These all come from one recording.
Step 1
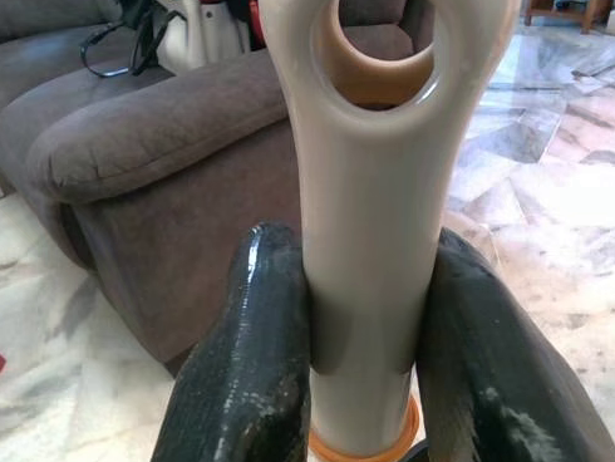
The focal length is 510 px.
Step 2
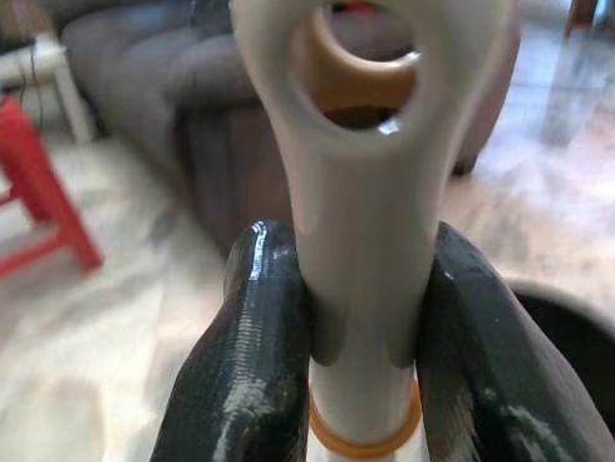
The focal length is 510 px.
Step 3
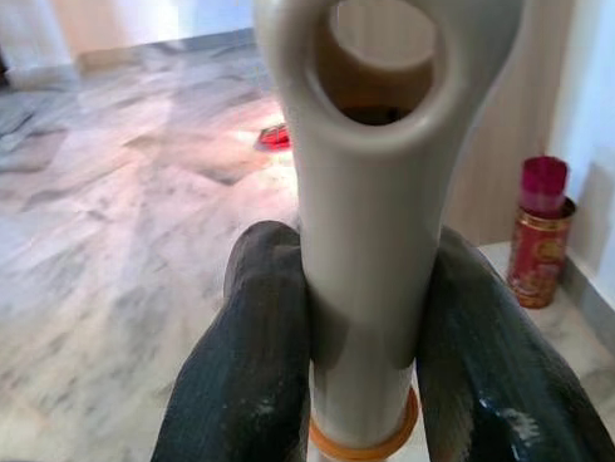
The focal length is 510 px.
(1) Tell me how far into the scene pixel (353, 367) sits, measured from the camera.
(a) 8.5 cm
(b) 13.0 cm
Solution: (a) 8.5 cm
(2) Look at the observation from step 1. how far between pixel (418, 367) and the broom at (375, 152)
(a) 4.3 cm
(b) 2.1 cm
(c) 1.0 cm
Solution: (a) 4.3 cm
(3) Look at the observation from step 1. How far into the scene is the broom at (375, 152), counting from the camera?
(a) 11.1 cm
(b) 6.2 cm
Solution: (b) 6.2 cm
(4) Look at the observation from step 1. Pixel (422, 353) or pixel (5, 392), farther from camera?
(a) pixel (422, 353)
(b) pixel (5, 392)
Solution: (b) pixel (5, 392)
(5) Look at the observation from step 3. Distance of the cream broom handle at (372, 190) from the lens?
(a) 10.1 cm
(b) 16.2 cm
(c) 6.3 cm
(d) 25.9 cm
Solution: (c) 6.3 cm
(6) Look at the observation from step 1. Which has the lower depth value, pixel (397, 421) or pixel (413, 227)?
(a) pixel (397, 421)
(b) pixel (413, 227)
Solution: (b) pixel (413, 227)
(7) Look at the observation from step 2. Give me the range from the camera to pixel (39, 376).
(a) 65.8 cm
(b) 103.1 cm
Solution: (b) 103.1 cm
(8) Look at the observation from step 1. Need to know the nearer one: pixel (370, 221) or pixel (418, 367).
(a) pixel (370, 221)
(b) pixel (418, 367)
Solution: (a) pixel (370, 221)
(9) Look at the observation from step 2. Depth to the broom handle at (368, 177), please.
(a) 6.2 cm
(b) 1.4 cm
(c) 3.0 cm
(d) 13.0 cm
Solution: (a) 6.2 cm
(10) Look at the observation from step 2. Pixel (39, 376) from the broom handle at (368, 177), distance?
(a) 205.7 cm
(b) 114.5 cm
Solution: (b) 114.5 cm
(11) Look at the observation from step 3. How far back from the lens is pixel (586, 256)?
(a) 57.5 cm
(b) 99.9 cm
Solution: (b) 99.9 cm
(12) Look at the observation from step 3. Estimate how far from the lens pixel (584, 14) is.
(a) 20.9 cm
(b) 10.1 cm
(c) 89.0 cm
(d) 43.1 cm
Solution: (c) 89.0 cm
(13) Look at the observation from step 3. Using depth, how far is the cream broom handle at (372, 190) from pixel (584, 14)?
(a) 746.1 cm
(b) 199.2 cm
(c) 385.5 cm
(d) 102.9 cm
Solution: (d) 102.9 cm
